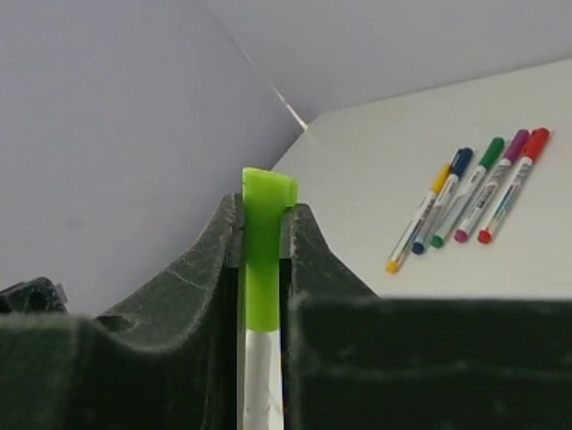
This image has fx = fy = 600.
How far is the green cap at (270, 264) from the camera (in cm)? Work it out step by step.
Real size ≈ 3.9 cm
Opposite edges: (270, 172), (270, 330)
Apparent size = 330 - 172 = 158 px
Distance from the camera = focal length · real size / apparent size = 600 · 3.9 / 158 = 14.8 cm
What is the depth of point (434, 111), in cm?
75.2
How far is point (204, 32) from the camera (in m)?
0.96
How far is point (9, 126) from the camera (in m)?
0.77
